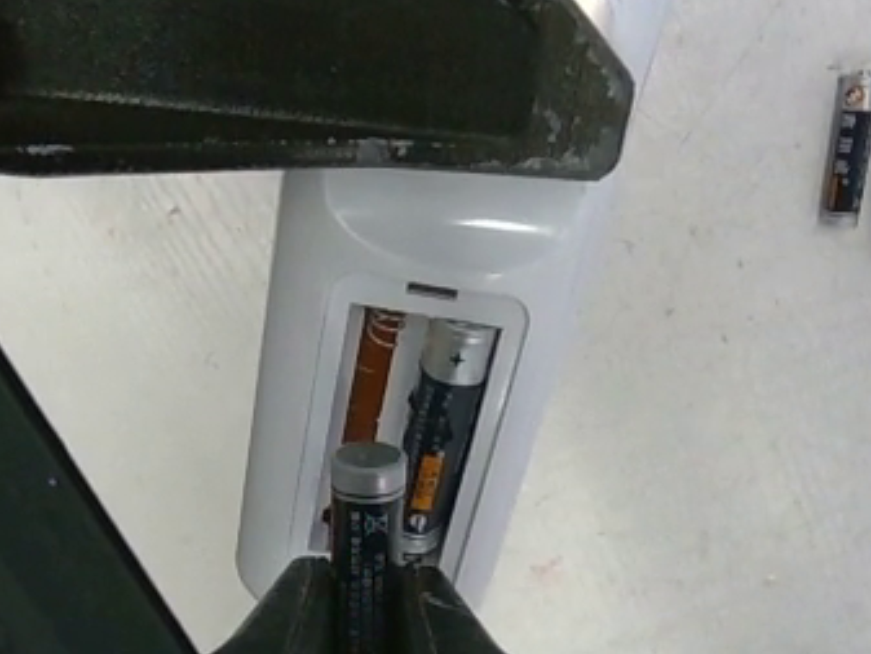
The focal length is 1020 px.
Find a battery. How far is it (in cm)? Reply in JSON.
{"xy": [856, 89], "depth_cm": 28.0}
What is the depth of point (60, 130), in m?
0.109
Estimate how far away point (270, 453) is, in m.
0.156
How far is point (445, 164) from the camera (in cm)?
11.7
